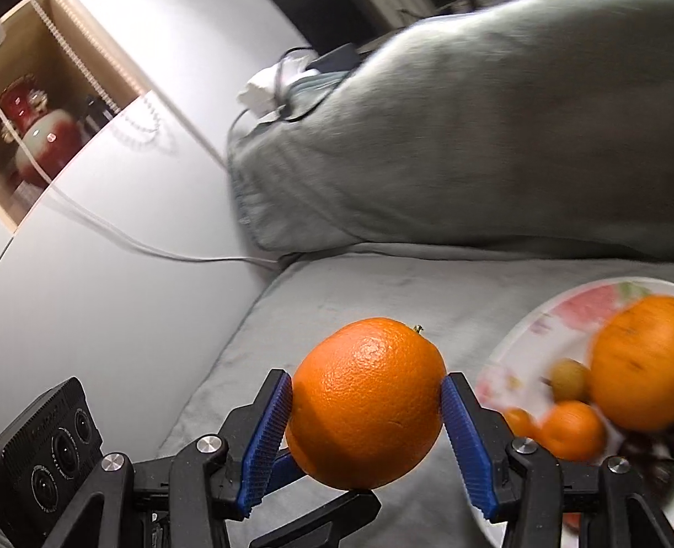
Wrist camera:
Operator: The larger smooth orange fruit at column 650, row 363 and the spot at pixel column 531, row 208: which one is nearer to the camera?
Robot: the larger smooth orange fruit at column 650, row 363
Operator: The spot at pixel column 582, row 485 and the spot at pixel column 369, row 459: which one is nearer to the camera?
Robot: the spot at pixel column 582, row 485
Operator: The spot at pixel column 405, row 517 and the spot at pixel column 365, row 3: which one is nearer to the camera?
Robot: the spot at pixel column 405, row 517
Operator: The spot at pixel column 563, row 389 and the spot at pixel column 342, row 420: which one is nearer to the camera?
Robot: the spot at pixel column 342, row 420
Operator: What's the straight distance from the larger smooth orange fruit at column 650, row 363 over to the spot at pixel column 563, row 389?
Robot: 6.2 cm
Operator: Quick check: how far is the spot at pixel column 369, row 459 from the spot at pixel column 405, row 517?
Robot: 12.2 cm
